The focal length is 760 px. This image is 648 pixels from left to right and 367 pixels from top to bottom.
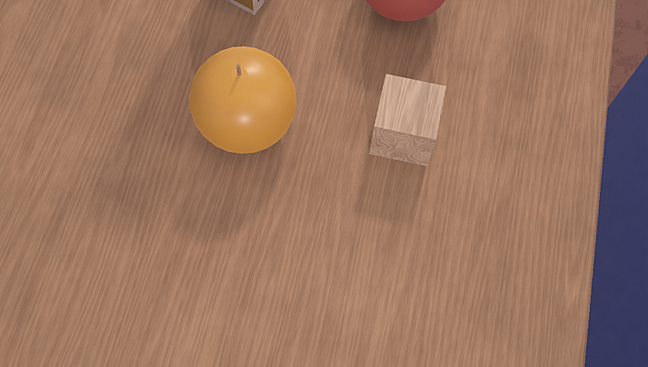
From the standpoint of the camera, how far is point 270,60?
51.8 centimetres

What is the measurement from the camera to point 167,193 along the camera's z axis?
0.543 metres

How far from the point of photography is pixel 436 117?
524 mm

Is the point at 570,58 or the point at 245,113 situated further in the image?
the point at 570,58

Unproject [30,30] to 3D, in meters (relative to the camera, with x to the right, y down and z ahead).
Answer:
(-0.231, -0.121, 0.596)

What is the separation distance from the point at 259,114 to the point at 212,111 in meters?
0.032

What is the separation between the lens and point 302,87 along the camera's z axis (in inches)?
22.88

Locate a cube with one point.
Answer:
(407, 120)

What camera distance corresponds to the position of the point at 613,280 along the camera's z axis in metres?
1.289

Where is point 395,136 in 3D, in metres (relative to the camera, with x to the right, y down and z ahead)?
(0.050, -0.033, 0.526)

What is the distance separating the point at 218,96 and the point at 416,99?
0.137 metres

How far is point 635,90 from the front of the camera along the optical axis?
140.1 centimetres

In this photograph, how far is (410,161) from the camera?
55.5 cm

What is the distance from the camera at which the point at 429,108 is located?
0.526m

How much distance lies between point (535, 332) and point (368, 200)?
14.5 cm

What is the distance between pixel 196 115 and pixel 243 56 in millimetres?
52

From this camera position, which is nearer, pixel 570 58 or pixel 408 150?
pixel 408 150

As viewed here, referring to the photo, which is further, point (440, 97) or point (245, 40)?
point (245, 40)
